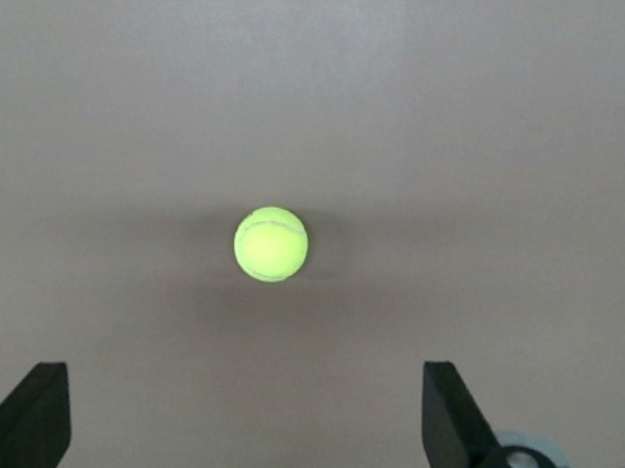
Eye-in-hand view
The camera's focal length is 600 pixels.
Operator: Is the tennis ball at pixel (272, 237) less than 800 millimetres from the gripper's fingertips? Reply YES or NO.
Robot: YES
